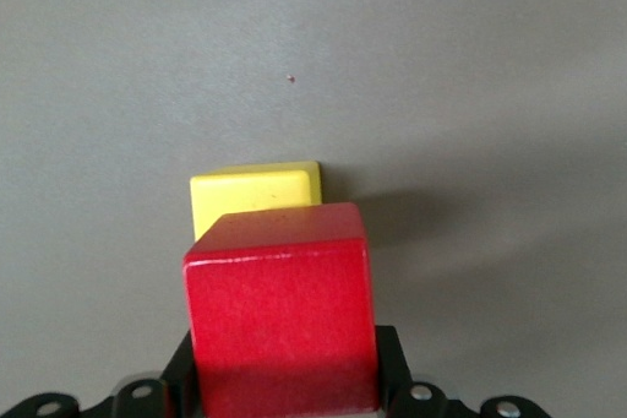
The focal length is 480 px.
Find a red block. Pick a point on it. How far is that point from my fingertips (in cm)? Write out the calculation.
Where the fingertips would meet: pixel (293, 349), depth ≈ 16.4 cm
Red block: pixel (277, 277), depth ≈ 12.5 cm
Forward = object depth - fingertip depth = 12.5 - 16.4 = -3.9 cm
Right of the fingertips ≈ -0.2 cm
Down from the fingertips ≈ -3.4 cm
Distance = √(forward² + right² + down²) = √((-3.9)² + (-0.2)² + (-3.4)²) = 5.2 cm
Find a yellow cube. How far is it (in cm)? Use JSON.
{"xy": [250, 188], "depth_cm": 19.2}
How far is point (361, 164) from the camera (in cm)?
23.7
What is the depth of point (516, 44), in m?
0.225
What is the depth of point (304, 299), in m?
0.126
